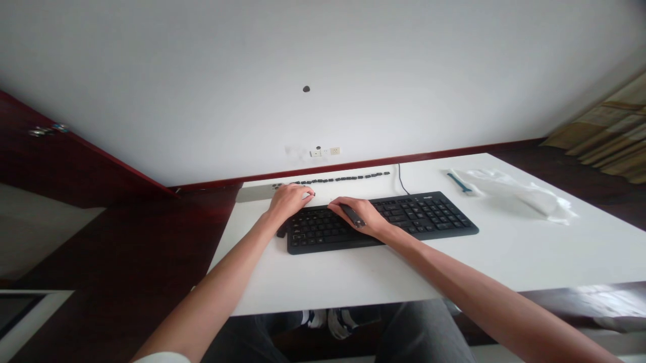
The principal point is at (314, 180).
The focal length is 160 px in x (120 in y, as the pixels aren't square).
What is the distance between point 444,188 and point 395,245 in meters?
0.30

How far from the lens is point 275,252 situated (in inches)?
14.11

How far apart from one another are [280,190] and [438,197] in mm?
416

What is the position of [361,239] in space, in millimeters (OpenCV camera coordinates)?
(106, 176, 354)

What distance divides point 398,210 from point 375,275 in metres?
0.20

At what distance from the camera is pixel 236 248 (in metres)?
0.31

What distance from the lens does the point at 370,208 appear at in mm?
343

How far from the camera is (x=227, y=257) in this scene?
29.7cm

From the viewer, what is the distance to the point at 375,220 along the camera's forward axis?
1.057ft

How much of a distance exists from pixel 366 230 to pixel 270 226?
8.02 inches

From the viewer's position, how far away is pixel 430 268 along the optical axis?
0.864ft

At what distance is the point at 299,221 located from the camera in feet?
1.35

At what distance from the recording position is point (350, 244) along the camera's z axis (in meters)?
0.35

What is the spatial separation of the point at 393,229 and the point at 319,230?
0.16 m

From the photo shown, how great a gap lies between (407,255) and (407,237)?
0.04 meters

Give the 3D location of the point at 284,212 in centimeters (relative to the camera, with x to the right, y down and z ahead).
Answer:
(-7.2, 10.0, 36.9)

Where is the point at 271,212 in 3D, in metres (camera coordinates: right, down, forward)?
(-0.099, 0.097, 0.364)

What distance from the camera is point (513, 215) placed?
0.38 meters
